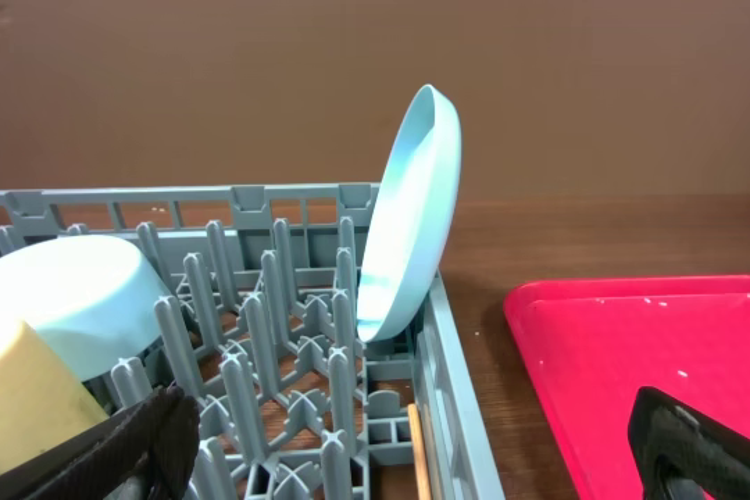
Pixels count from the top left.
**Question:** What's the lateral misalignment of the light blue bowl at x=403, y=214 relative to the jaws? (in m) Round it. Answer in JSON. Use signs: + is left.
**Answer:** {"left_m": 0.01}

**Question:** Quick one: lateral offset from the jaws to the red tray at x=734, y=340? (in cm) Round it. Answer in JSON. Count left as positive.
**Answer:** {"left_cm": -27}

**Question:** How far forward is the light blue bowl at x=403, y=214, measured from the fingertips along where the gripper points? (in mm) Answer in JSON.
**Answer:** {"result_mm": 269}

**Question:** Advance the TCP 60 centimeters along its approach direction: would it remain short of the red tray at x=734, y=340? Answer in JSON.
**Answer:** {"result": false}

